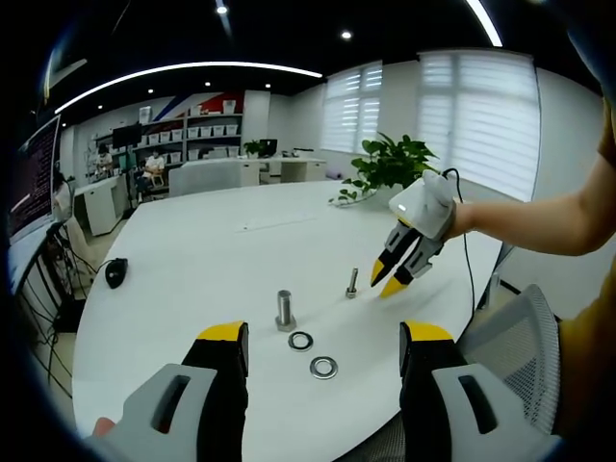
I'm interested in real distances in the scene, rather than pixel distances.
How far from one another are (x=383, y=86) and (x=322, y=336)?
11.858 feet

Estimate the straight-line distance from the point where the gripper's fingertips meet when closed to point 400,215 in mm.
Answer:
176

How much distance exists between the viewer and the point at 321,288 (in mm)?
382

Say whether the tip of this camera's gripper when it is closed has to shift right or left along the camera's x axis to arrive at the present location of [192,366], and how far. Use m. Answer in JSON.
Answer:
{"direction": "left", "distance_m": 0.054}

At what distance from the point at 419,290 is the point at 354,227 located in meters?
0.34

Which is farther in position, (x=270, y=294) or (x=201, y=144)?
(x=201, y=144)

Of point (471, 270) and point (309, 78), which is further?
point (309, 78)

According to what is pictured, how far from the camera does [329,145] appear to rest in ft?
13.15

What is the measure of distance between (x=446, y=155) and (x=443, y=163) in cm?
11.1

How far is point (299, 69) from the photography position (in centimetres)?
336.5

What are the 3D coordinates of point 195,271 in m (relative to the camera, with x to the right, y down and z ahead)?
(-0.270, 0.081, 0.380)

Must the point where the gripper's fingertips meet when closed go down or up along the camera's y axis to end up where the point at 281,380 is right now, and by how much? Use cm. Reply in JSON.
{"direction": "down", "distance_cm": 12.4}

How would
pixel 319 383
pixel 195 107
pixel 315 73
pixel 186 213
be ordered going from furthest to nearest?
pixel 195 107, pixel 315 73, pixel 186 213, pixel 319 383

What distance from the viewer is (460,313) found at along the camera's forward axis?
31.5 cm

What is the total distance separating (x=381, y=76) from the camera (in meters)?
2.52

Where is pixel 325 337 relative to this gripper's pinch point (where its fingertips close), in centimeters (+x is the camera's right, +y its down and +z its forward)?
(0.6, 9.4, 16.0)

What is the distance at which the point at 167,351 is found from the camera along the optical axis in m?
0.20

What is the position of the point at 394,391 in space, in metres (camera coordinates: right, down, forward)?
(0.096, 0.200, 0.190)

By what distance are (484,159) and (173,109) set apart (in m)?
6.62

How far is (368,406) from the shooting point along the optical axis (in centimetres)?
17.3

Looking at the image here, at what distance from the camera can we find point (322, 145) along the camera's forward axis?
4216 millimetres

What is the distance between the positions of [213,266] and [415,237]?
1.351ft

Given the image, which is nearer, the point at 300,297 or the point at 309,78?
the point at 300,297

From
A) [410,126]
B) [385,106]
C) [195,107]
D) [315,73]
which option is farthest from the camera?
[195,107]

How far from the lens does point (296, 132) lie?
5069 mm

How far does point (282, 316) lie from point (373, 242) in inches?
15.49

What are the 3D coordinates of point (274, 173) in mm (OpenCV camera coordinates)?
(-971, -1345, 4230)
